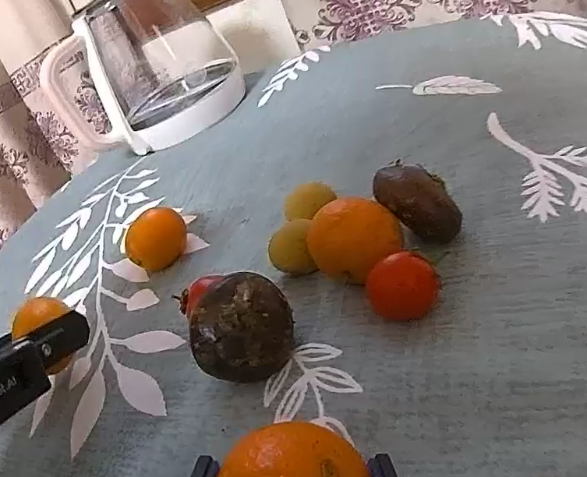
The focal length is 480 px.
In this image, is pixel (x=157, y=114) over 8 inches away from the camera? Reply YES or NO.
YES
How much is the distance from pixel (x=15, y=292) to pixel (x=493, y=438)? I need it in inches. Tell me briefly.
The distance of pixel (x=15, y=292) from pixel (x=493, y=438) is about 14.8 inches.
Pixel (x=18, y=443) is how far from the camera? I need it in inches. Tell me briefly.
The photo places pixel (x=18, y=443) at a depth of 8.1 inches.
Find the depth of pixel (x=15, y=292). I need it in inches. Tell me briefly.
Pixel (x=15, y=292) appears at a camera distance of 14.1 inches.
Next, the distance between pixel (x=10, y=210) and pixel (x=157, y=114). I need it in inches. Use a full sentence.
Measured point to point, pixel (x=10, y=210) and pixel (x=157, y=114) are 21.8 inches apart.
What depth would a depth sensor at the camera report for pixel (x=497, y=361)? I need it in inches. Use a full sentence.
In this image, the depth of pixel (x=497, y=361) is roughly 5.8 inches.
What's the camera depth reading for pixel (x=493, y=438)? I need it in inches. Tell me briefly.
Looking through the camera, pixel (x=493, y=438) is about 5.0 inches away.
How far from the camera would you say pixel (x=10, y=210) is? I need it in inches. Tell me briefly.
In camera coordinates, pixel (x=10, y=210) has a depth of 33.2 inches.
